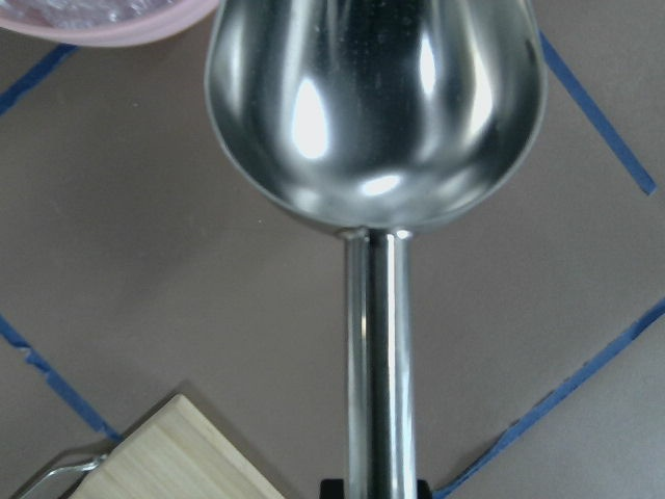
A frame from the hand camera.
> So which is further, the surface at (178, 364) or the surface at (373, 431)?
the surface at (178, 364)
> Does the surface at (481, 340) lie beyond 220 millimeters of the camera?
yes
> is the surface at (350, 206) behind the surface at (240, 174) depth-wise
no
> Find the real distance, not the image one, between the surface at (350, 206) and the surface at (240, 174). Give it in mm.
about 196 millimeters
> Find out if the surface at (587, 134) is farther than 810 millimeters from the camera
no
